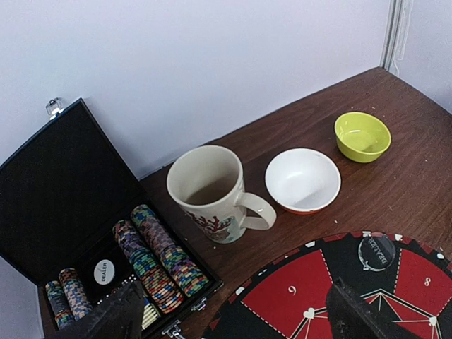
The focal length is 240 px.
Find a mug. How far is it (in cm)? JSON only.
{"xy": [205, 179], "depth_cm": 34.0}
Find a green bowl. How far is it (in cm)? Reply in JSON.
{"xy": [363, 137], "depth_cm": 43.4}
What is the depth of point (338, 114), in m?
0.501
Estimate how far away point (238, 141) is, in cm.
49.9
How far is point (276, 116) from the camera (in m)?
0.527
